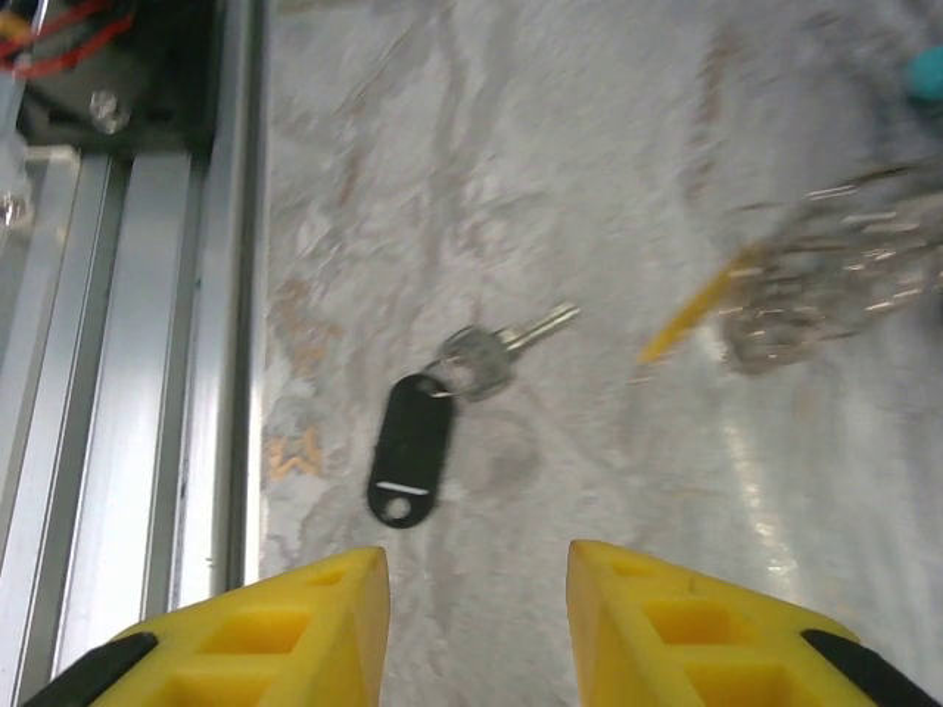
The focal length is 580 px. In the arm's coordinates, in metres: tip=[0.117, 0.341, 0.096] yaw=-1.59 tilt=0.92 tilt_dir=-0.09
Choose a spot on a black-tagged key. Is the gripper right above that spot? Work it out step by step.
Black-tagged key: pixel (475, 361)
Spot straight below the gripper: (456, 604)
Gap right in the image ~ 0.007 m
Gap up in the image ~ 0.075 m
Image right, in the arm's axes = (cos(yaw), sin(yaw)) = (cos(-1.59), sin(-1.59)) = (-0.019, -1.000)
Image up, in the arm's axes = (-sin(yaw), cos(yaw)) = (1.000, -0.019)
Move = gap right * image right + gap up * image up = 0.007 * (-0.019, -1.000) + 0.075 * (1.000, -0.019) = (0.075, -0.008) m
New position = tip + move = (0.117, 0.341) + (0.075, -0.008) = (0.192, 0.333) m
Length of the move = sqrt(0.075**2 + (-0.008)**2) = 0.075 m
Lined up (within 0.02 m)? 0.075 >= 0.02, so no
